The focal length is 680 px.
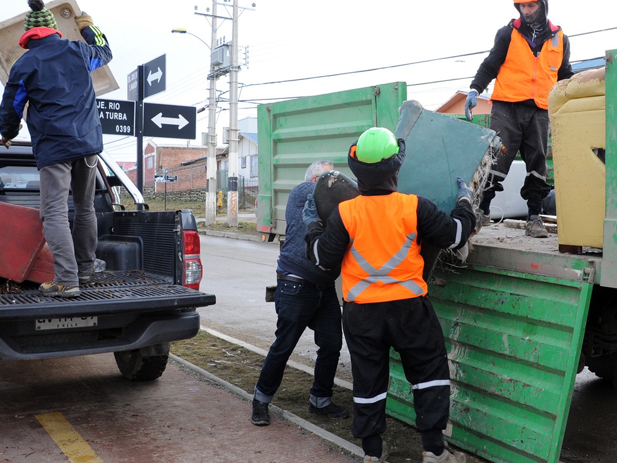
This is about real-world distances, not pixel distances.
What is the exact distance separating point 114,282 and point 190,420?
1163 millimetres

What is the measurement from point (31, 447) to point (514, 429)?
2.79 m

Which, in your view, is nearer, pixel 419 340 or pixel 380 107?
pixel 419 340

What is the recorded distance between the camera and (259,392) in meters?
4.45

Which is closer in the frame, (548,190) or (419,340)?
(419,340)

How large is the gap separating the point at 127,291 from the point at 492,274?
2324 millimetres

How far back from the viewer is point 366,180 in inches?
142

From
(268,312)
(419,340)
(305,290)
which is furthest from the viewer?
(268,312)

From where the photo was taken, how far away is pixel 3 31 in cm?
620

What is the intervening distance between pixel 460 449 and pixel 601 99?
2104 mm

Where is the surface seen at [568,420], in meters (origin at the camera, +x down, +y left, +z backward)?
(1.33, -1.83, -4.84)

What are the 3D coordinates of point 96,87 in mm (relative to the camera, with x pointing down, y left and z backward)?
(-1510, 2217, -7020)

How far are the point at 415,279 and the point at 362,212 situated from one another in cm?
46

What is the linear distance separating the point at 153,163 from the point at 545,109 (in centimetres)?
6724

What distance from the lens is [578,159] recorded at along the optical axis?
355 centimetres

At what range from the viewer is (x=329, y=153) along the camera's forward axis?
549 cm

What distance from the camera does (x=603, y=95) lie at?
11.4 feet

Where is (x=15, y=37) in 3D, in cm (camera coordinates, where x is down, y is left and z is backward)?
(-183, 277, -631)

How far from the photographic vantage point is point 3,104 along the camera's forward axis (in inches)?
177

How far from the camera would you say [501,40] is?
4.98m

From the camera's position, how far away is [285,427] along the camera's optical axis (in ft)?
14.5

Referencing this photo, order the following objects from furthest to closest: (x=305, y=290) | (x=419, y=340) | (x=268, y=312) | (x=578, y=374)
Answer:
(x=268, y=312) → (x=578, y=374) → (x=305, y=290) → (x=419, y=340)

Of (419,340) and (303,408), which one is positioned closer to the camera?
(419,340)
